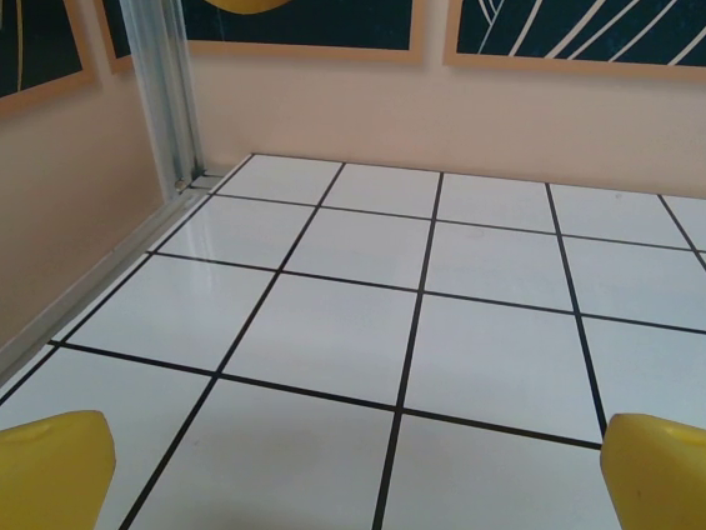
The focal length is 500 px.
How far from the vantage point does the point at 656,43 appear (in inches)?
15.72

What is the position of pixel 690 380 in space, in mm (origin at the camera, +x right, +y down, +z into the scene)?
(184, 63, 268)

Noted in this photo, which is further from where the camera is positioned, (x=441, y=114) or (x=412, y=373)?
(x=441, y=114)

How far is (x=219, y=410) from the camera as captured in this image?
0.818 ft

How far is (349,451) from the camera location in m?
0.230

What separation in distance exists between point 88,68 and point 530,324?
394mm

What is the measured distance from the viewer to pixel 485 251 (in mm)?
374

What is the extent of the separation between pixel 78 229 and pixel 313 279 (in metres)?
0.211

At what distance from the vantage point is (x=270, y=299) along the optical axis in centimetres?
32.4

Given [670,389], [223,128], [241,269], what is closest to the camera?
[670,389]

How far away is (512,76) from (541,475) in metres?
0.343

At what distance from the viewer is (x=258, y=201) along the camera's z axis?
437 mm

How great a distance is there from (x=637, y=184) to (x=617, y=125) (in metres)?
0.063

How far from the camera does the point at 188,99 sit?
503mm

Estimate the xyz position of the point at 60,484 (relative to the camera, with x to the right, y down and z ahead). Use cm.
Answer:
(-4.8, 3.6, 8.0)

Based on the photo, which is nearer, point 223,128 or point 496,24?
point 496,24

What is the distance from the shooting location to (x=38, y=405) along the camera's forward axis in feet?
0.820

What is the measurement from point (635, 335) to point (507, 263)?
0.096 metres

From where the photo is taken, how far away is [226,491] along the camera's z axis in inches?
8.40

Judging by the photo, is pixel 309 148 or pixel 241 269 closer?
pixel 241 269

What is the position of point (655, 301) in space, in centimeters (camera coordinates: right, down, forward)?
(19.9, 2.4, 32.5)

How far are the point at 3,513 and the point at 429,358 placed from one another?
9.18 inches

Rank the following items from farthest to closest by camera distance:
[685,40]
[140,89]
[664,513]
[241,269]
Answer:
[140,89], [685,40], [241,269], [664,513]
